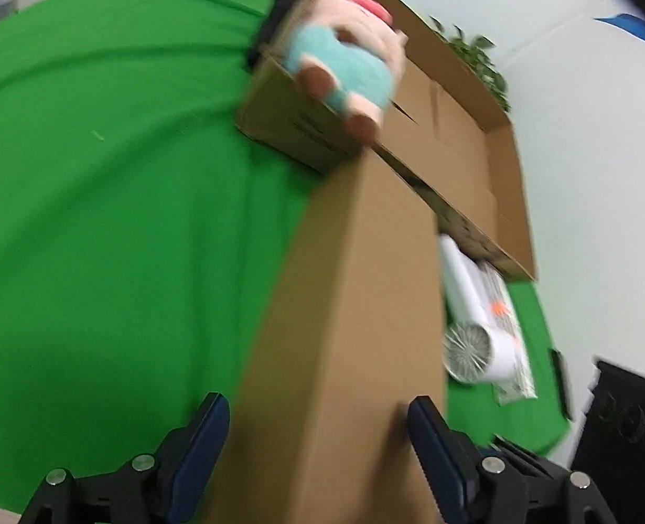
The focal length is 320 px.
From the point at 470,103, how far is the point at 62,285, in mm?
658 mm
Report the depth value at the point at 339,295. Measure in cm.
14.4 cm
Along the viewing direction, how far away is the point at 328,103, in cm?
20.5 cm
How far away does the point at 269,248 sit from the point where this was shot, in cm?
20.1 cm
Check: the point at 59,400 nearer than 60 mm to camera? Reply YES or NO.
NO
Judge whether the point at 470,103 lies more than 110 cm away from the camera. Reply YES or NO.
NO
